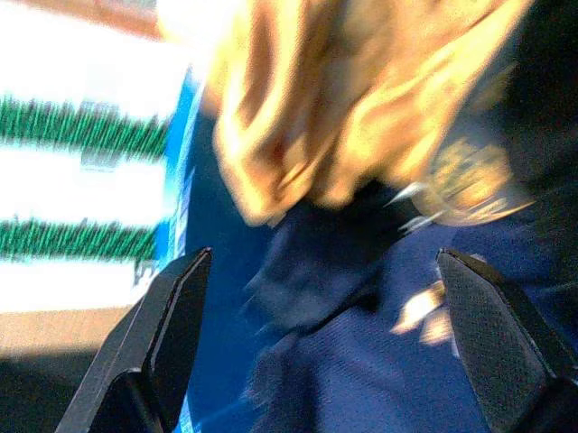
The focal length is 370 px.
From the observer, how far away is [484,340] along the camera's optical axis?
0.287 ft

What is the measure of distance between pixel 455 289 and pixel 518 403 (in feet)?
0.111

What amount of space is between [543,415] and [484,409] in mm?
16

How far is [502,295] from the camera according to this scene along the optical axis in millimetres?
84

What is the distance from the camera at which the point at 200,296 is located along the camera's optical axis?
98 mm

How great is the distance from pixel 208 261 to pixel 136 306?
0.040 meters

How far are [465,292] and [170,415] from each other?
7.8 cm

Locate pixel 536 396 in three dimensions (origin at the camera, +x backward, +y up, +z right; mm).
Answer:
(-70, -36, 47)

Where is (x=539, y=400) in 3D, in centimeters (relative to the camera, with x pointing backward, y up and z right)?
(-6.9, -3.6, 4.7)

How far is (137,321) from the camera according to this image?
0.245ft

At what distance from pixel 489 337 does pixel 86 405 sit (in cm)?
8.5

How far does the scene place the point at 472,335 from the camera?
0.092 m

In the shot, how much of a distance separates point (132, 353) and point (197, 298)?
0.027m

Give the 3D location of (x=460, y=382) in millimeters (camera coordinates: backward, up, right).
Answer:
(-104, -49, 48)

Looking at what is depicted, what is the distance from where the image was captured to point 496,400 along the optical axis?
8.1 cm

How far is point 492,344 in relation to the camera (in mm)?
84

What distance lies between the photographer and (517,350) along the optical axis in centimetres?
7.5

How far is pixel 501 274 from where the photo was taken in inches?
3.57
